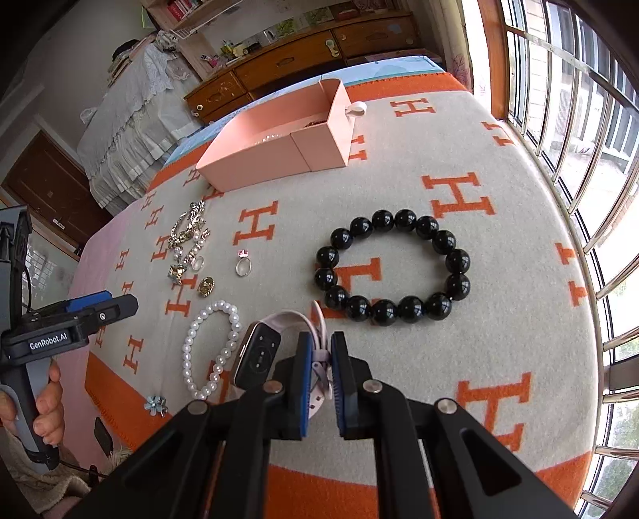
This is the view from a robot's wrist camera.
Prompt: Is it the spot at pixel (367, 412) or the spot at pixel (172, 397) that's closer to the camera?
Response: The spot at pixel (367, 412)

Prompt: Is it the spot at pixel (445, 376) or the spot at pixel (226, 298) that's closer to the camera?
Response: The spot at pixel (445, 376)

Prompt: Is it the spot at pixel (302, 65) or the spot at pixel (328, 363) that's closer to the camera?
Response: The spot at pixel (328, 363)

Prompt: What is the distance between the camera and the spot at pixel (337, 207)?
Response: 188 mm

